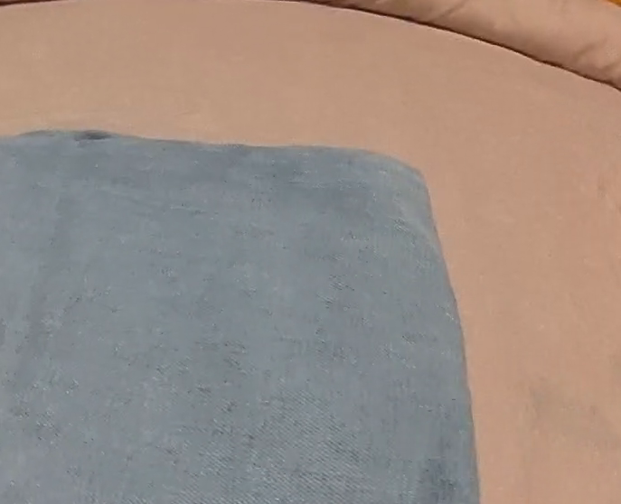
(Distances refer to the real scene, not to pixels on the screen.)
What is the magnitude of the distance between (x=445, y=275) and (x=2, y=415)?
0.131 metres

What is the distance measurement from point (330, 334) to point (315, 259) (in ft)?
0.091

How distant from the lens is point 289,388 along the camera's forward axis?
12.9cm

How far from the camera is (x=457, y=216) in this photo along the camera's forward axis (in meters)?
0.238

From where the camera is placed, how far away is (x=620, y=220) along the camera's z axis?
0.903ft

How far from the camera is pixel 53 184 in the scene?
0.573ft

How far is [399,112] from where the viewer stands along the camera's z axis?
1.005 ft

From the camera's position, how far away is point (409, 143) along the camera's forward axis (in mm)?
280

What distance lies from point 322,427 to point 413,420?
2.3 cm

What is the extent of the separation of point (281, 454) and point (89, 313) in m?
0.062

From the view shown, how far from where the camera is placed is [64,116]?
253 millimetres

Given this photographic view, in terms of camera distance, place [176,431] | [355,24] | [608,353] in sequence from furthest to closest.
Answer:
1. [355,24]
2. [608,353]
3. [176,431]

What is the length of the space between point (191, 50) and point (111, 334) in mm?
253

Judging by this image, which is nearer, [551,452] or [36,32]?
[551,452]

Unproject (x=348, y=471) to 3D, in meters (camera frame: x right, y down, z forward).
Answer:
(0.009, 0.048, 0.116)

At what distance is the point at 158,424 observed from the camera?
0.117 meters

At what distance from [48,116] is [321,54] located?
18.1 cm

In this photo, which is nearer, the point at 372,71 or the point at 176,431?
the point at 176,431

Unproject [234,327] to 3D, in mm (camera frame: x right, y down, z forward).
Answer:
(-19, 19, 140)

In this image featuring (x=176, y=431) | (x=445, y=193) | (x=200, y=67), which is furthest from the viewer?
(x=200, y=67)

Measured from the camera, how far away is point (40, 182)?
0.571 ft

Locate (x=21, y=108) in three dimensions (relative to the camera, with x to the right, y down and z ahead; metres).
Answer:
(-0.146, -0.083, 0.257)

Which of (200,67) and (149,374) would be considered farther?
(200,67)
